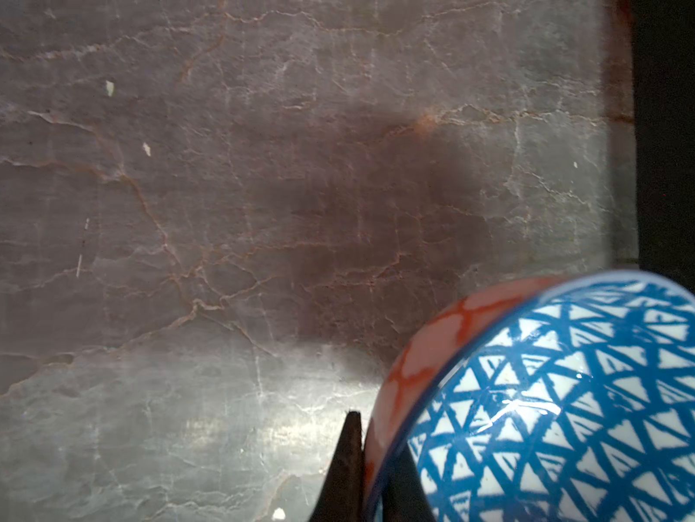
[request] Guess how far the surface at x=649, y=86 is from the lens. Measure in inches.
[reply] Roughly 6.0 in from the viewpoint.
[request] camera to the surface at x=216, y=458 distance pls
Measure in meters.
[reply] Estimated at 0.152 m.
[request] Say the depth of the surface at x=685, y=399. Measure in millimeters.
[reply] The depth is 84 mm.
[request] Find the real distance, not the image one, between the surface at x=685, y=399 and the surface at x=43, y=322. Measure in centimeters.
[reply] 24.7 cm
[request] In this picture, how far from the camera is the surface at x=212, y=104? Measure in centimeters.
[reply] Around 15.0 cm.
